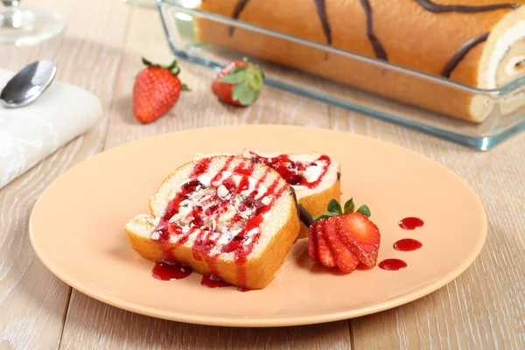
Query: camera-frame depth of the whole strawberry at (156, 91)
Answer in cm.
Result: 82.1
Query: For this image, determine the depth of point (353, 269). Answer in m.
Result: 0.582
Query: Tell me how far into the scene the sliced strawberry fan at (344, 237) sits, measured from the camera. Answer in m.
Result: 0.583
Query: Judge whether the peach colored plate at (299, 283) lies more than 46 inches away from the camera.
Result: No
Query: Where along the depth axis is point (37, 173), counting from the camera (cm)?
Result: 75.1
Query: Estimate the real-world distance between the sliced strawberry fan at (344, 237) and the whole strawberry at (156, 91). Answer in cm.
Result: 28.3
